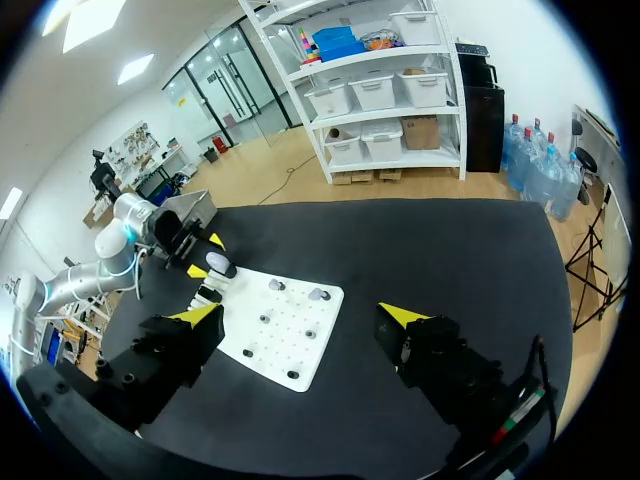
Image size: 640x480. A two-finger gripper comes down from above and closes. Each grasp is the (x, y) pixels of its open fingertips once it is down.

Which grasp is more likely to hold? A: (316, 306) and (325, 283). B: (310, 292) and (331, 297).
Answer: A

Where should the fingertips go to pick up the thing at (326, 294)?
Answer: [[315, 305], [323, 284]]

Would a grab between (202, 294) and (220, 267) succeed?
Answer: No

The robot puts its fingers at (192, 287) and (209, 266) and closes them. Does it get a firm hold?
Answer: Yes

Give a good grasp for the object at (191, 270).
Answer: [[198, 287], [207, 269]]

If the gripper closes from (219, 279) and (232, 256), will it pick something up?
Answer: Yes

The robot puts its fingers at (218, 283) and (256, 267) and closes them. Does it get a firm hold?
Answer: No

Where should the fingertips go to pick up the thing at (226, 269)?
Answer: [[217, 277], [227, 256]]

